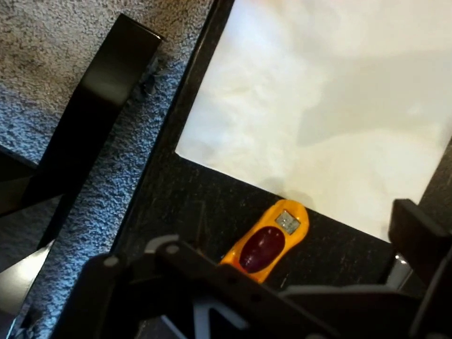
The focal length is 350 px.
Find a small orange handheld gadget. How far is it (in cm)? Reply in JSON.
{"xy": [279, 231], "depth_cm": 22.3}
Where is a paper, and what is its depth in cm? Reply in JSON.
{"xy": [342, 76], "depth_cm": 22.5}
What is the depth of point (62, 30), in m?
0.625
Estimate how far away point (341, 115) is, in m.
0.228
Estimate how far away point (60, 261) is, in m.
0.672
